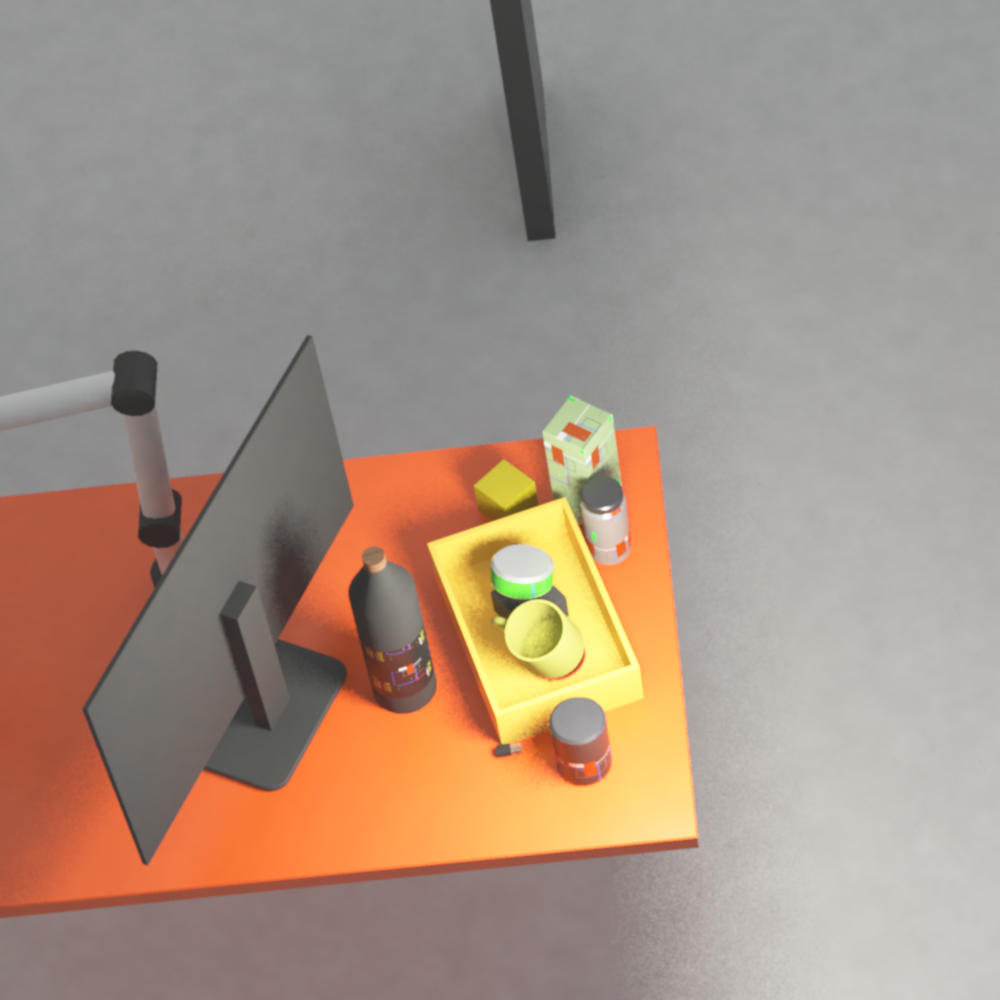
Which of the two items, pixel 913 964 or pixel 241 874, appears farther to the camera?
pixel 913 964

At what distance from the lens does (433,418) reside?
18.671 feet

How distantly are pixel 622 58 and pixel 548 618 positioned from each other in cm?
187.9

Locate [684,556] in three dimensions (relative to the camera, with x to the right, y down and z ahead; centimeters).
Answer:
(30.0, 9.2, 546.9)

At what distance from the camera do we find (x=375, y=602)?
4.328 meters

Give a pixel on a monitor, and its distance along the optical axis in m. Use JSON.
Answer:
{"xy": [229, 624], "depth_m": 4.323}

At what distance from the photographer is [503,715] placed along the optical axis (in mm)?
4422

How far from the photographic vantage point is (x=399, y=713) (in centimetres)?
452.4

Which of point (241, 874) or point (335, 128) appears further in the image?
point (335, 128)

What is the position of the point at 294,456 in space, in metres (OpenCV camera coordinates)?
(-0.268, -0.057, 4.390)

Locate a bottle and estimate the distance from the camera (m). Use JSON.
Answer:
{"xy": [392, 634], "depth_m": 4.370}

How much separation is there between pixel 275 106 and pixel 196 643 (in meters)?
2.086

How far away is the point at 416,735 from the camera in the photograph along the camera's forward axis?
4503 millimetres

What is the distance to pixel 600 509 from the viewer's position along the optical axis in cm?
452.4

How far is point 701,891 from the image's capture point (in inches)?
200.98

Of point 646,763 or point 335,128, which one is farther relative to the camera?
point 335,128

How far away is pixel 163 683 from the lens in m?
4.212

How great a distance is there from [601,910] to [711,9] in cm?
187.6

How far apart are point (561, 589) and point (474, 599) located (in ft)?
0.394
